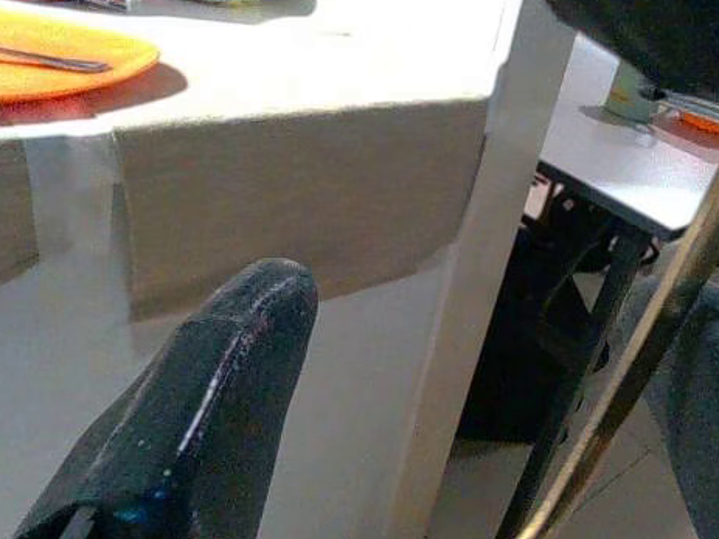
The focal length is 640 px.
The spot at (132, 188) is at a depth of 391mm.
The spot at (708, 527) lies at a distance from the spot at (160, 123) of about 370mm.
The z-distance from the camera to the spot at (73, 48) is 454mm.
